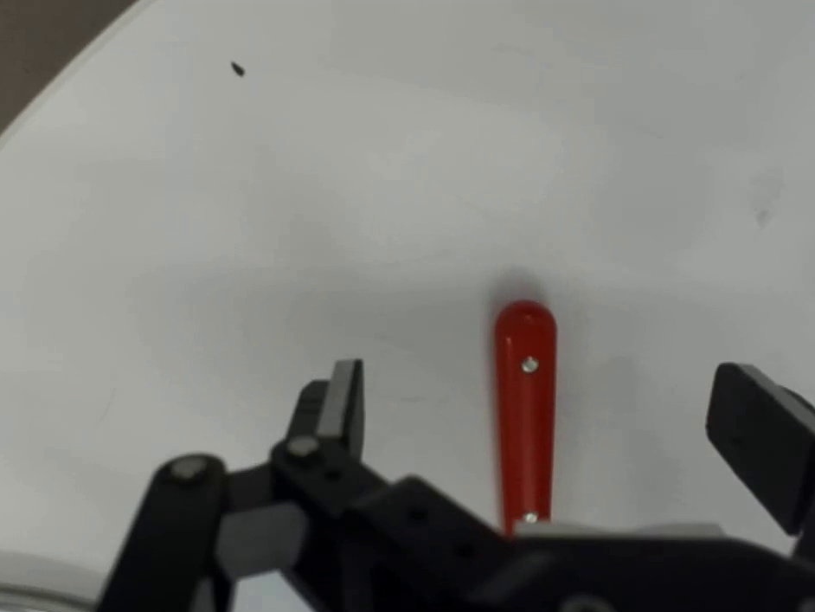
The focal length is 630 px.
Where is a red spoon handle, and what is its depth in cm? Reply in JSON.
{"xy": [525, 333], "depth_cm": 17.8}
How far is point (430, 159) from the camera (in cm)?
16.8
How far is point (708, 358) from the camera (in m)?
0.193
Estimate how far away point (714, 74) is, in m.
0.167
